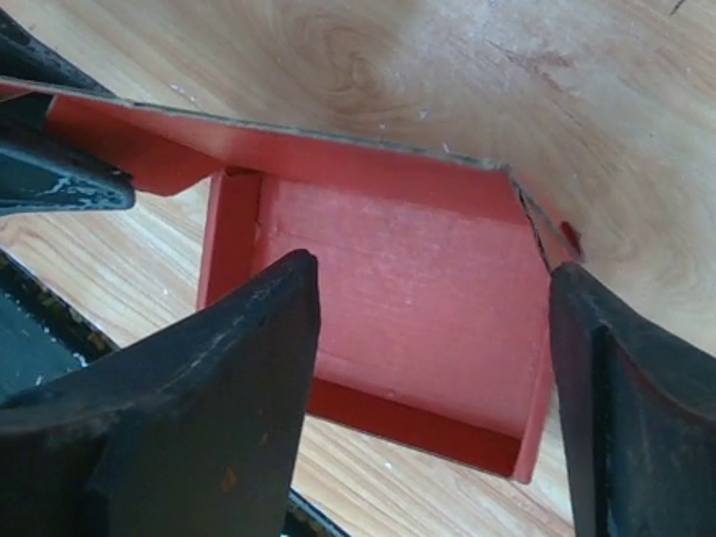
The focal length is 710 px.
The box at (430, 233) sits 10 in from the camera.
